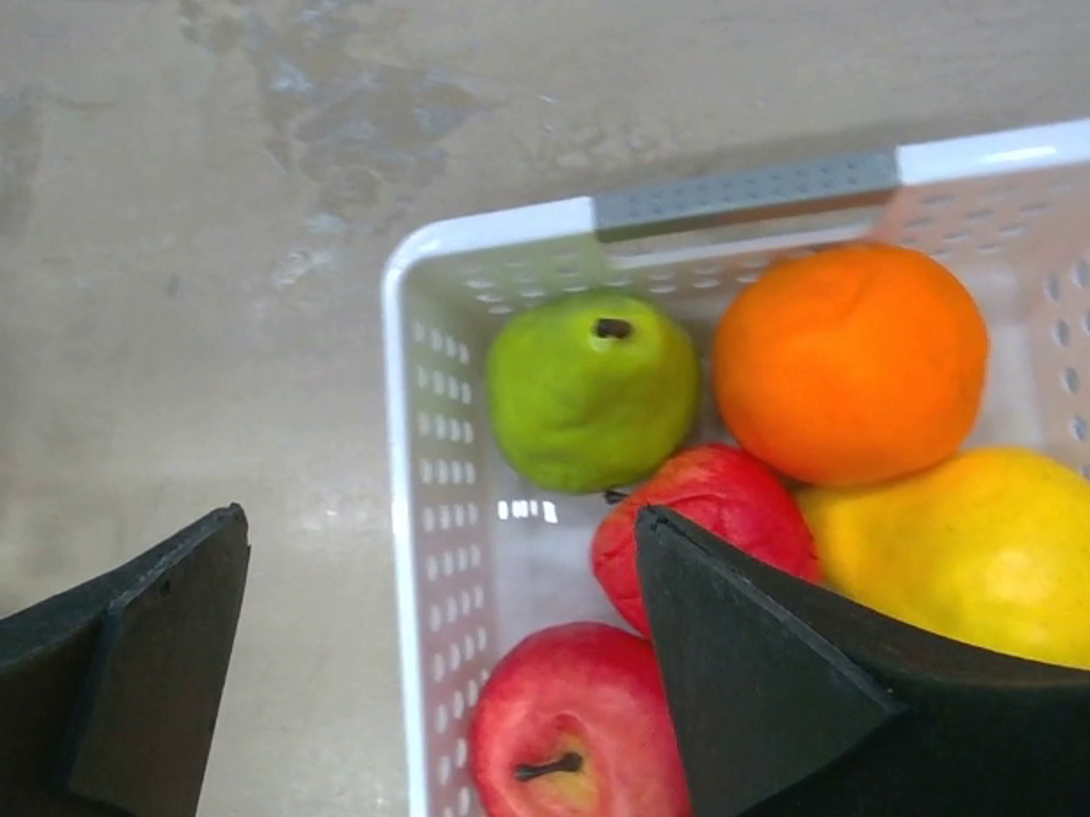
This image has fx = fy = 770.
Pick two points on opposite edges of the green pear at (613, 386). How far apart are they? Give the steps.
Actual size: about 6.6 cm
Edge pixels: (489, 412), (697, 370)
Size in the image = sqrt((697 - 489)^2 + (412 - 370)^2) = 212 px
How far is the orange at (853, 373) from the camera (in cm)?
22.0
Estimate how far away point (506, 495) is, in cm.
29.9
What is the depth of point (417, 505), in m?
0.23
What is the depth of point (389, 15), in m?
0.34
